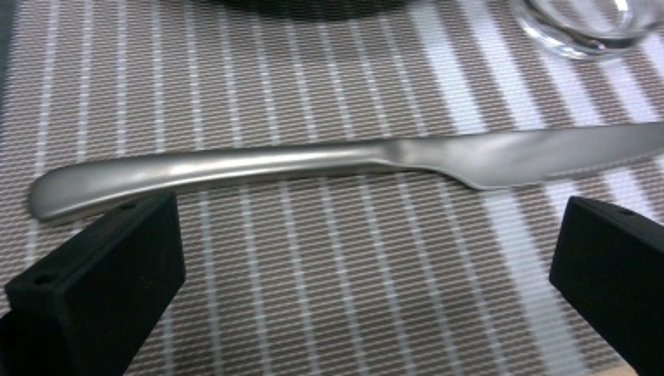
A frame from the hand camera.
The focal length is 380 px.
Find the distance between the spot at pixel (209, 244) and the camera. Reply in plain English.
=> 114 millimetres, roughly.
Not the pixel distance, the real one: how far is the grey-and-white striped placemat at (312, 274) from the spot at pixel (621, 373)? Reply in plain English.
=> Around 92 millimetres.
Need to know the nearer one: the spot at pixel (444, 357) or the spot at pixel (584, 20). Reply in plain English.
=> Looks like the spot at pixel (444, 357).
distance from camera to the spot at pixel (621, 373)? Reply in plain English.
=> Roughly 105 millimetres from the viewpoint.
Check whether the distance from the camera to the grey-and-white striped placemat at (312, 274) exceeds 230 millimetres. Reply YES or NO.
=> NO
Would you say the spot at pixel (374, 326) sits under 46 millimetres away from the camera? Reply YES or NO.
=> NO
How much distance separates the camera from the spot at pixel (233, 368)? Reply in plain English.
=> Close to 101 millimetres.
Tell me the distance between the spot at pixel (233, 368) and the spot at pixel (209, 244). Reply in plain English.
=> It comes to 36 millimetres.
